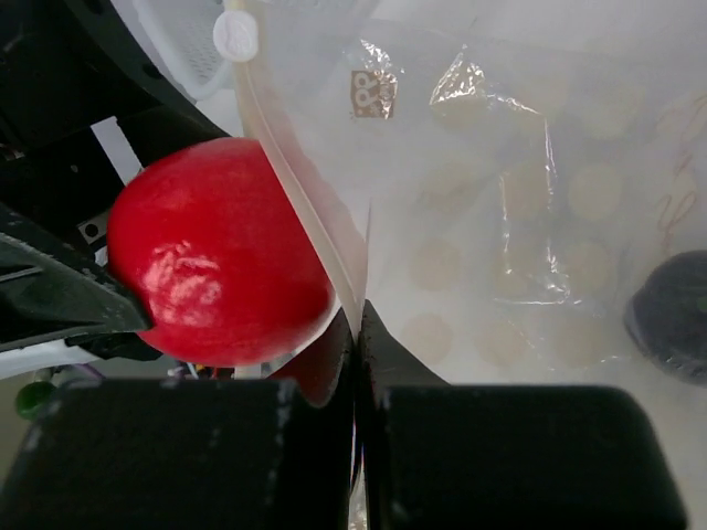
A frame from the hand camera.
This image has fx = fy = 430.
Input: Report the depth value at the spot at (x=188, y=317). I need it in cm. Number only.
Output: 13.5
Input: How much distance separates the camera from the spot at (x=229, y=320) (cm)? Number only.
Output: 13.7
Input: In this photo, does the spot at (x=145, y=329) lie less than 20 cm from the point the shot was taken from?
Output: yep
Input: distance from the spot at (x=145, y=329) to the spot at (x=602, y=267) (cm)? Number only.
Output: 28.0
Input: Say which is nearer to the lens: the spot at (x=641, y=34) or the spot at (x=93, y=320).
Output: spot at (x=93, y=320)
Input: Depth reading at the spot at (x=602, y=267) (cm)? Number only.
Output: 28.6
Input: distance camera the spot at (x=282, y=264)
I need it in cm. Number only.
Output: 14.9
